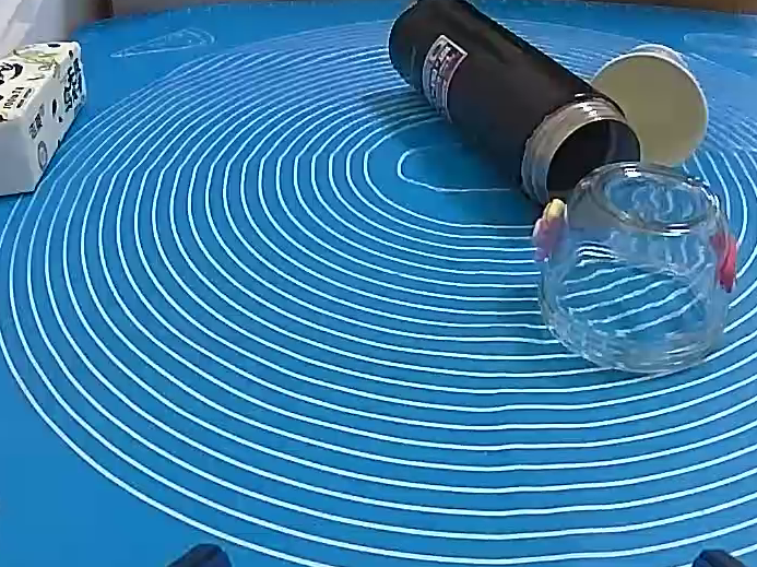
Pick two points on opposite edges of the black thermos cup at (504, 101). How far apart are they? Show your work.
True size ≈ 6.2 cm
Edge pixels: (469, 140), (547, 55)
Size in pixels = √((547 - 469)² + (140 - 55)²) = 115 px
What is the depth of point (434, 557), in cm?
25.5
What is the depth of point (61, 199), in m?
0.417
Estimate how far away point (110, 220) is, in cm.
40.0
